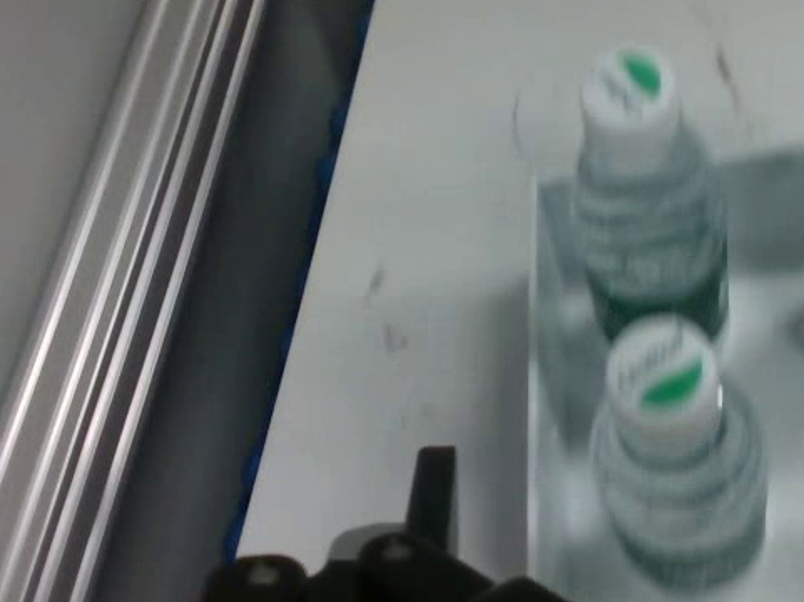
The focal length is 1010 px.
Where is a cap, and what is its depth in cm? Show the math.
Position in the image: (662, 375)
Opposite edges: (607, 386), (719, 386)
Apparent size = 719 - 607 = 112 px
Physical size ≈ 3.1 cm
Depth = focal length × physical size / apparent size = 1010 × 3.1 / 112 = 28.0 cm
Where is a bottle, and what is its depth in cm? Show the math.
Position in the image: (651, 219)
Opposite edges: (573, 194), (717, 192)
Apparent size = √((717 - 573)² + (194 - 192)²) = 144 px
Physical size ≈ 5.3 cm
Depth = focal length × physical size / apparent size = 1010 × 5.3 / 144 = 37.2 cm
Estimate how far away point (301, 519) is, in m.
0.482
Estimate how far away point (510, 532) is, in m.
0.459
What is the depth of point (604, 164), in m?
0.343
